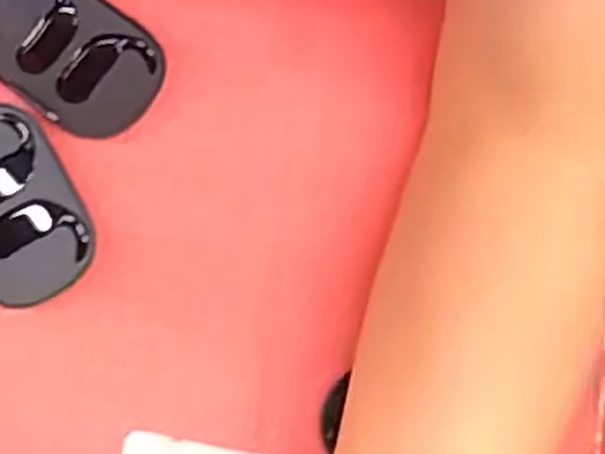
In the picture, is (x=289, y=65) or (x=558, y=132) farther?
(x=289, y=65)

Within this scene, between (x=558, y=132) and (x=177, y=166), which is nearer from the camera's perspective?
(x=558, y=132)

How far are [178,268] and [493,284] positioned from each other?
0.446ft

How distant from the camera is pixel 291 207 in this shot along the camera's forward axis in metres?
0.397

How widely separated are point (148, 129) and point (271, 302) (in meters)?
0.093

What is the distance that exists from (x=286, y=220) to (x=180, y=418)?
0.097m

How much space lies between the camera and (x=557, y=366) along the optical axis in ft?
1.040

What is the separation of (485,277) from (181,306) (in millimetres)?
133

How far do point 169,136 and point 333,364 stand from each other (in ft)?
0.393

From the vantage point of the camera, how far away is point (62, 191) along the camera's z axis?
366 mm

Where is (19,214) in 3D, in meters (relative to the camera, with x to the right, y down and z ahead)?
(-0.122, -0.004, 0.363)

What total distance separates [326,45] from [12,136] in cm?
14.7

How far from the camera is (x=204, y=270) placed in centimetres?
39.0

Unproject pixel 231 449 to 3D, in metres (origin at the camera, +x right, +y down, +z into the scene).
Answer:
(-0.033, 0.093, 0.384)

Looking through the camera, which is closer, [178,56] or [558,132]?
[558,132]

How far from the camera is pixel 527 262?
1.032 ft

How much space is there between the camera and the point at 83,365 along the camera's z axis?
1.227 ft

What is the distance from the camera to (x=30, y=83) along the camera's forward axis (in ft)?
1.206

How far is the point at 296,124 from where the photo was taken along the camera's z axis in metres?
0.397

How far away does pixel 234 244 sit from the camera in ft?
1.289

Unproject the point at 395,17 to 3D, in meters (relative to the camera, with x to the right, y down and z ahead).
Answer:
(0.039, -0.092, 0.393)
